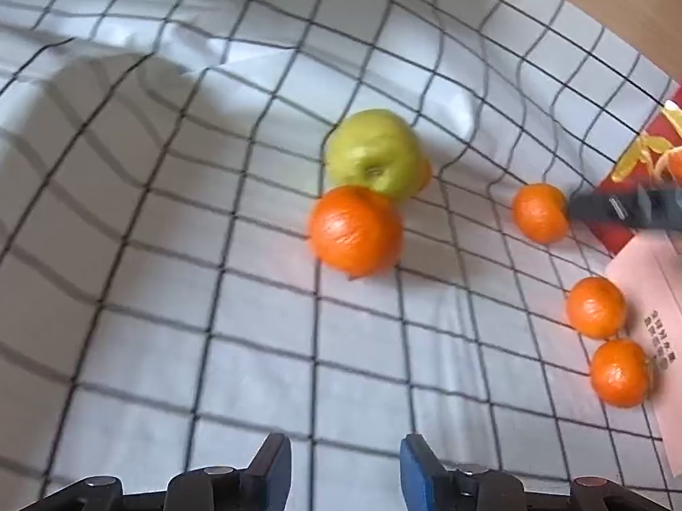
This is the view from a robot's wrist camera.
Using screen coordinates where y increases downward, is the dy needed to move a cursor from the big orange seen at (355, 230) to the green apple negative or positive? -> negative
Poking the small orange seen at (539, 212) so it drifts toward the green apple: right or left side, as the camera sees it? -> right
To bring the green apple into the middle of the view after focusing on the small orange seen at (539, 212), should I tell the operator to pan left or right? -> left
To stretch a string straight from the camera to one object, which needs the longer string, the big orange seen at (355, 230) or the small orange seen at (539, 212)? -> the small orange
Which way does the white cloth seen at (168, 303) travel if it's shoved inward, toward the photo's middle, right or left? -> right
